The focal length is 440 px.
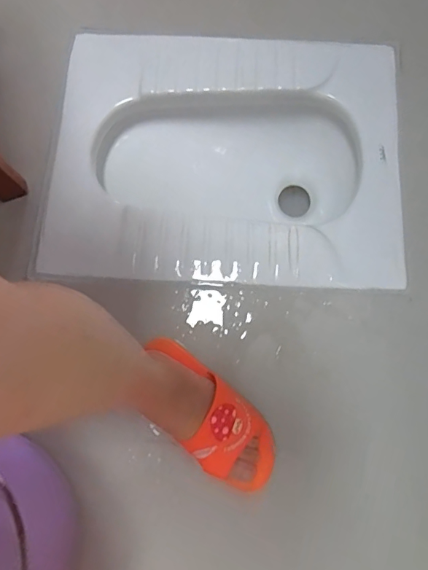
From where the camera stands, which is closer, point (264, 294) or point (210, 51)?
point (264, 294)

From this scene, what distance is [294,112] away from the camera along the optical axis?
0.741 metres

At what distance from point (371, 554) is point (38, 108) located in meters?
0.865

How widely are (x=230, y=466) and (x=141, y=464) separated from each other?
122mm

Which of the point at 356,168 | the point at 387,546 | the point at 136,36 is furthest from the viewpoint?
the point at 356,168

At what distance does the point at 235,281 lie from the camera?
64.8 cm

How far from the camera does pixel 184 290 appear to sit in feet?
2.145

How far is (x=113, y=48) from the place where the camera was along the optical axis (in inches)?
27.87

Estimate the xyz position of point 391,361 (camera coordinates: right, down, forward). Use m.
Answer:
(0.256, 0.110, 0.637)

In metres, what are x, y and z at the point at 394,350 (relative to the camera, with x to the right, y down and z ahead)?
(0.259, 0.093, 0.634)

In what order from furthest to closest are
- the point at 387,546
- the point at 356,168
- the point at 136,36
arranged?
the point at 356,168
the point at 136,36
the point at 387,546

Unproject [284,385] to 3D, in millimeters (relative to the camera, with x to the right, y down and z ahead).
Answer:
(103, 143, 648)

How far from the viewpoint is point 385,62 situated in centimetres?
71.4

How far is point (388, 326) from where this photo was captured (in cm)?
62.4

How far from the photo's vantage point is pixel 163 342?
23.87 inches

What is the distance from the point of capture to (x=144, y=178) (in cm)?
77.9

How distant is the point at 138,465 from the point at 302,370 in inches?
10.01

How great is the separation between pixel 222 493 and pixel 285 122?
0.586 m

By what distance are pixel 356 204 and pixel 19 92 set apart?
62.6 centimetres

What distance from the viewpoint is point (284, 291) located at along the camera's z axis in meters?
0.632

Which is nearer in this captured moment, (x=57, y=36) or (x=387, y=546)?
(x=387, y=546)

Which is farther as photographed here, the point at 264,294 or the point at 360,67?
the point at 360,67

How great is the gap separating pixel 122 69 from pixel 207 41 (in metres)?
0.149
